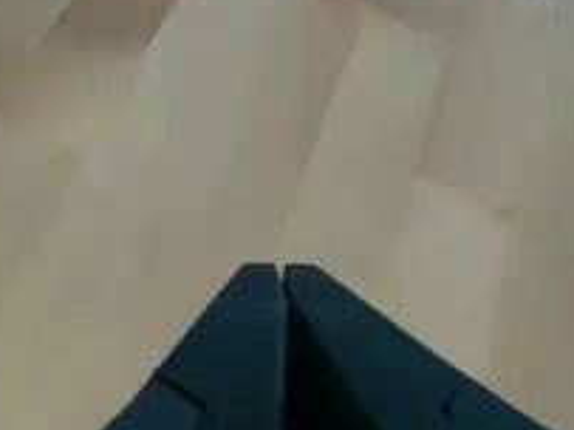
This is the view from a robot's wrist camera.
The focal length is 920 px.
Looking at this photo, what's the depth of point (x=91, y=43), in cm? around 43.7 cm
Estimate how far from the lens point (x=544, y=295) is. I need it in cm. around 40.8 cm
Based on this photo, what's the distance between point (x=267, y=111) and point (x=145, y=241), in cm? around 9.7 cm
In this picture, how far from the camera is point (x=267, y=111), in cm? around 43.6 cm
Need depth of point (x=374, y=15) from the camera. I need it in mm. around 494 mm
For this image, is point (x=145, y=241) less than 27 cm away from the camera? no
